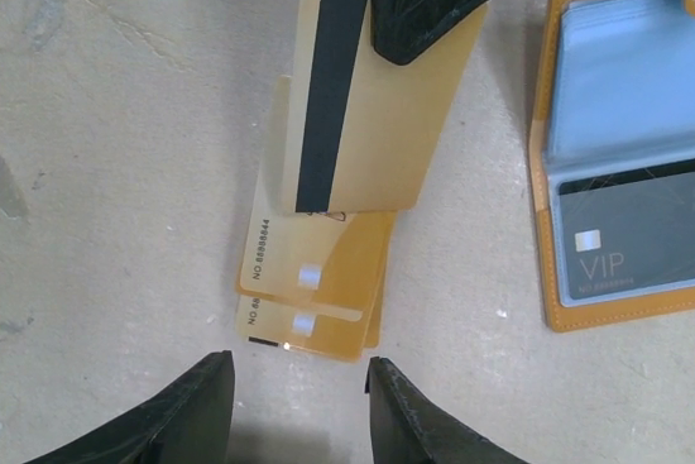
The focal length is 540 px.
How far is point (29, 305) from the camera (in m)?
0.253
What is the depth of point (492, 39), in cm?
23.3
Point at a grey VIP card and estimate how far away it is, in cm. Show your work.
Pixel: (660, 223)
Edge pixels: (649, 167), (669, 287)
Size in pixels = sqrt((669 - 649)^2 + (287 - 167)^2) = 122 px
True size: about 5.5 cm
Depth = focal length * true size / size in pixels = 540 * 5.5 / 122 = 24.3 cm
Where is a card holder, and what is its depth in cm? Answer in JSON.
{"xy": [667, 58], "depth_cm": 20.4}
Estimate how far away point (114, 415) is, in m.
0.263
